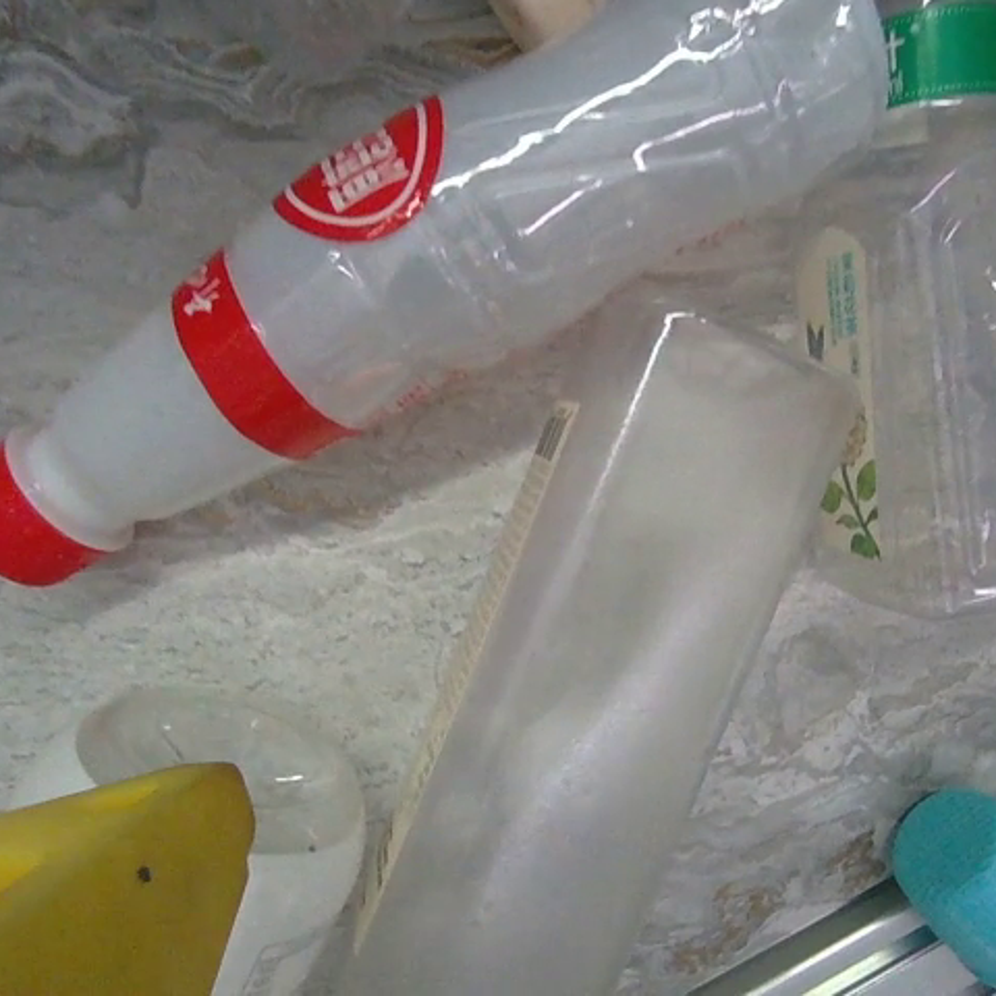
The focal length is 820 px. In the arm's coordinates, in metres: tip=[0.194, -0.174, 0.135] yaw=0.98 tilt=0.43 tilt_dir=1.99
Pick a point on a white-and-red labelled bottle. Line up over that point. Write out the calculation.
White-and-red labelled bottle: at (482, 218)
Spot straight below the gripper: (548, 646)
Gap right in the picture ≈ -0.012 m
Gap up in the picture ≈ 0.081 m
Picture right, in the arm's axes = (cos(yaw), sin(yaw)) = (cos(0.98), sin(0.98)) = (0.557, 0.830)
Picture up, in the arm's axes = (-sin(yaw), cos(yaw)) = (-0.830, 0.557)
Move = gap right × picture right + gap up × picture up = -0.012 × (0.557, 0.830) + 0.081 × (-0.830, 0.557) = (-0.074, 0.035) m
Target = tip + move = (0.194, -0.174) + (-0.074, 0.035) = (0.120, -0.139) m
Length of the move = √((-0.074)² + 0.035²) = 0.082 m
Lined up already (within 0.02 m)? 0.082 ≥ 0.02, so no
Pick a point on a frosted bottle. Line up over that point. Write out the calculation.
Frosted bottle: at (949, 250)
Spot straight below the gripper: (548, 646)
Gap right in the picture ≈ 0.084 m
Gap up in the picture ≈ 0.079 m
Picture right, in the arm's axes = (cos(yaw), sin(yaw)) = (cos(0.98), sin(0.98)) = (0.557, 0.830)
Picture up, in the arm's axes = (-sin(yaw), cos(yaw)) = (-0.830, 0.557)
Move = gap right × picture right + gap up × picture up = 0.084 × (0.557, 0.830) + 0.079 × (-0.830, 0.557) = (-0.019, 0.114) m
Target = tip + move = (0.194, -0.174) + (-0.019, 0.114) = (0.175, -0.060) m
Length of the move = √((-0.019)² + 0.114²) = 0.116 m
Lined up already (within 0.02 m)? 0.116 ≥ 0.02, so no
